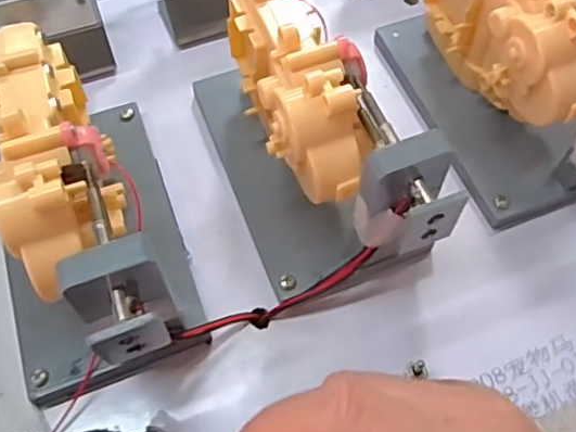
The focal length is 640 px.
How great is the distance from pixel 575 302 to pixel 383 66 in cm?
14.3

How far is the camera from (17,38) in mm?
229

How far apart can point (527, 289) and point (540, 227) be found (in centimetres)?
3.0

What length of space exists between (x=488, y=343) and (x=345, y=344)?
5.7cm

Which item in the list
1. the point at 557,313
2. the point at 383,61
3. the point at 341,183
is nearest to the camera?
the point at 341,183

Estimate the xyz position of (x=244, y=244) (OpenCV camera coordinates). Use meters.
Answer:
(-0.018, 0.011, 0.279)

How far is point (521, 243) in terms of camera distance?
0.279 m

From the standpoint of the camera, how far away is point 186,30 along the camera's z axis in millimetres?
326

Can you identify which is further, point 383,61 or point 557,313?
point 383,61

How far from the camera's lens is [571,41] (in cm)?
23.7

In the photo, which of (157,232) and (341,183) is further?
(157,232)

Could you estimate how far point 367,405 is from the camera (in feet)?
0.598

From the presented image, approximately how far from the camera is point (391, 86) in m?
0.318

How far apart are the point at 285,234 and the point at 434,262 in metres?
0.064

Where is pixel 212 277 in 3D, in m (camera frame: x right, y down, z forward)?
(-0.031, 0.025, 0.271)

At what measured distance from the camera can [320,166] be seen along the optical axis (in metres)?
0.226

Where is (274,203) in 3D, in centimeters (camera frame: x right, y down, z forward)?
(-0.5, -0.6, 27.8)

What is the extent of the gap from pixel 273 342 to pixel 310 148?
0.083 m

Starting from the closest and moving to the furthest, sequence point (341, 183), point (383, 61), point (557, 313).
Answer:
point (341, 183) < point (557, 313) < point (383, 61)

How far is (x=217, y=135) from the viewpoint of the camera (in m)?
0.296

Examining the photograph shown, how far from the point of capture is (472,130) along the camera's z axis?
298mm

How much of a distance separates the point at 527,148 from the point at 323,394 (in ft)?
0.548
